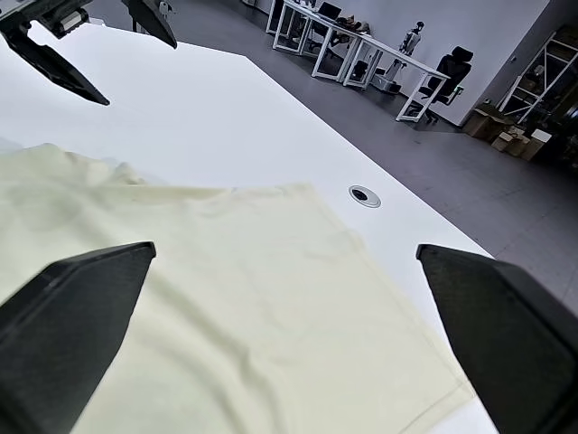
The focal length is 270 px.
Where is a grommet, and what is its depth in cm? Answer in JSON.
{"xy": [362, 194], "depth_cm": 46.2}
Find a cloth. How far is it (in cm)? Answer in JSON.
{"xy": [267, 329], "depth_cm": 23.1}
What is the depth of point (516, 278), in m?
0.062
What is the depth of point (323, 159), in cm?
51.4
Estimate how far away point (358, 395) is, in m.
0.217
